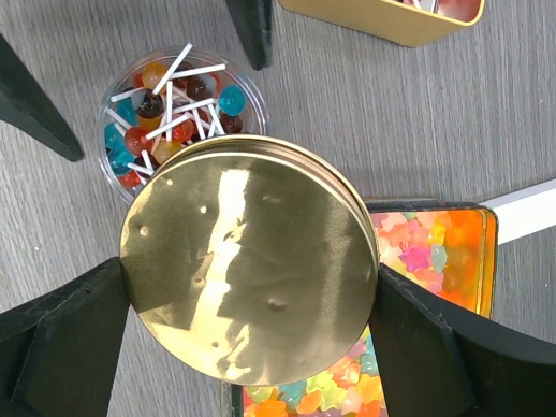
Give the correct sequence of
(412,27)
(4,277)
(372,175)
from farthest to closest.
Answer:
(372,175) > (412,27) > (4,277)

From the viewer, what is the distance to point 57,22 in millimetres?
223

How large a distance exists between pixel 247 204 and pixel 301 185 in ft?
0.05

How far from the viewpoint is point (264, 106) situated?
26.6 centimetres

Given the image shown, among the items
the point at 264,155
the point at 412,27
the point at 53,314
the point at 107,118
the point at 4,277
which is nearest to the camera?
the point at 53,314

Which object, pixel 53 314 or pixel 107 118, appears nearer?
pixel 53 314

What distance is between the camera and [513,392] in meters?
0.07

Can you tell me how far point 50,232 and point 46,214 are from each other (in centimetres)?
1.1

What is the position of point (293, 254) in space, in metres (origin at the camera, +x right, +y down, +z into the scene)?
(0.004, 0.013, 0.124)

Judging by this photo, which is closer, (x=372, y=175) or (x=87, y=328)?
(x=87, y=328)

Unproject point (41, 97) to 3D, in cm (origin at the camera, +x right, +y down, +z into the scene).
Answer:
(-9.7, -4.6, 16.8)

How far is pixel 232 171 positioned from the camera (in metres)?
0.12

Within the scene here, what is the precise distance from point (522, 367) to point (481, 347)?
0.01 meters

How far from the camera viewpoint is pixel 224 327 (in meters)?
0.13

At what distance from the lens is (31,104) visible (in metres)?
0.15

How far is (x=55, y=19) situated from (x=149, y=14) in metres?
0.05

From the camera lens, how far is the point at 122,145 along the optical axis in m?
0.20

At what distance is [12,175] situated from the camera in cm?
22.3

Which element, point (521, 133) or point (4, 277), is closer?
point (4, 277)

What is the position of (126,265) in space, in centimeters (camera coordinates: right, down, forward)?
(-4.9, 1.8, 13.1)

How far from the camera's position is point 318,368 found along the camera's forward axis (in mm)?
137

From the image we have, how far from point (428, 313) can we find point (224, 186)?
0.202 ft

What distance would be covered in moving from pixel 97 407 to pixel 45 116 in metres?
0.11
